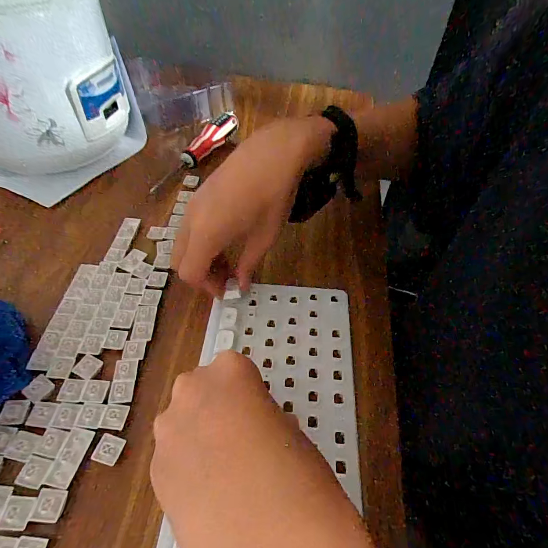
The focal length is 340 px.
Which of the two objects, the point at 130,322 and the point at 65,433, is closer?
the point at 65,433

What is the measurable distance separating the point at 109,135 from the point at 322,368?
39.4 cm

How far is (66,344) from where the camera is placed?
287 millimetres

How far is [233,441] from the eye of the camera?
0.15m

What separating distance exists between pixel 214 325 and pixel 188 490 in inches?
6.43

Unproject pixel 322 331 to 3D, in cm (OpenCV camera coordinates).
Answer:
(4.3, 5.2, 30.4)

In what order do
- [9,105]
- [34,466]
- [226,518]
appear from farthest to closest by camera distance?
[9,105] > [34,466] > [226,518]

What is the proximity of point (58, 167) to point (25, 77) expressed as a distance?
4.25 inches

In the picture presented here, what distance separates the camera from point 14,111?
1.188ft

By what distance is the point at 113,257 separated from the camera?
1.152ft

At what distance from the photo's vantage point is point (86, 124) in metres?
0.41

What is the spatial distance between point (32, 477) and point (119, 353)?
96mm

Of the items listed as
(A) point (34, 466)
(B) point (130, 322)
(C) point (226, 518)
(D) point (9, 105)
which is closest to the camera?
(C) point (226, 518)

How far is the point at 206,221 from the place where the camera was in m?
0.29

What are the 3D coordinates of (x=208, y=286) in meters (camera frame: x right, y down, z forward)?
(-0.058, 0.011, 0.301)

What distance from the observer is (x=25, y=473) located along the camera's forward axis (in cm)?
22.8

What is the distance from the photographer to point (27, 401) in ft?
0.84

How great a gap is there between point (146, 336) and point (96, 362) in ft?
0.14

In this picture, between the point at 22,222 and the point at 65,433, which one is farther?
the point at 22,222

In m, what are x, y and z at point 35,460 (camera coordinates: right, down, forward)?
(-0.163, 0.128, 0.233)

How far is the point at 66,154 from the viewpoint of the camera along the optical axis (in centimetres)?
41.1

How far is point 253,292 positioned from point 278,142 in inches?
5.39

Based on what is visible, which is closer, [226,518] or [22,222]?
[226,518]
